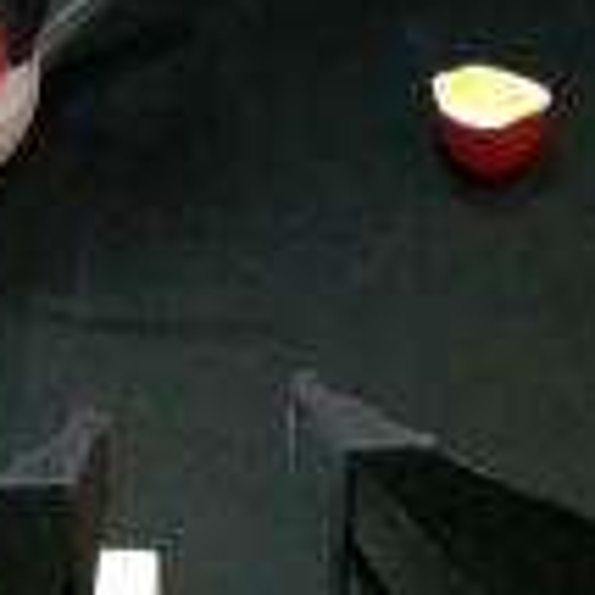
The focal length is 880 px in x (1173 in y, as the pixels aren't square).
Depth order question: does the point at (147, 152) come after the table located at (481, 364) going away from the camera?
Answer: yes
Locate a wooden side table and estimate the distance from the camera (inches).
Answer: not in frame
